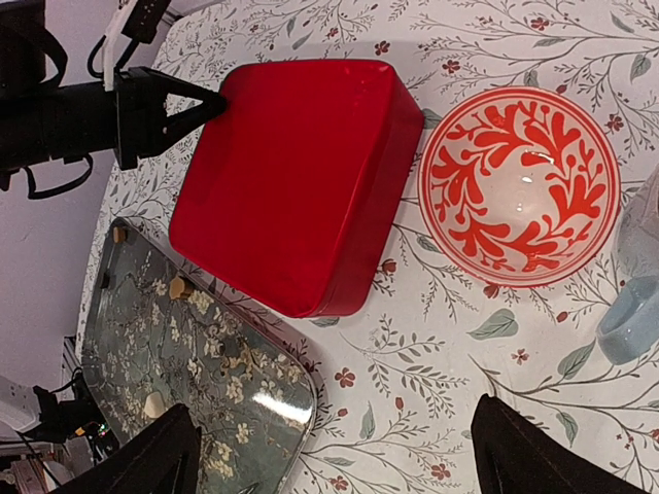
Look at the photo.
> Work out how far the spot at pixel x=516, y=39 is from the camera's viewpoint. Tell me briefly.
The depth is 22.6 cm.
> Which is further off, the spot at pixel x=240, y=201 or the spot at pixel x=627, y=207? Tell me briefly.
That's the spot at pixel x=240, y=201.
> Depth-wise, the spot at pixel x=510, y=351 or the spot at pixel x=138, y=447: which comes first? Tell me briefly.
The spot at pixel x=138, y=447, it seems.
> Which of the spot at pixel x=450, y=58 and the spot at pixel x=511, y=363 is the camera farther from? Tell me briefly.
The spot at pixel x=450, y=58, I'd say.
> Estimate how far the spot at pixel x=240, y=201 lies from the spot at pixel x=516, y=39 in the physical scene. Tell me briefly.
roughly 25.9 cm
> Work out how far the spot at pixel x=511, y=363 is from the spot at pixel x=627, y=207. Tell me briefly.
Around 12.7 cm, point to point.
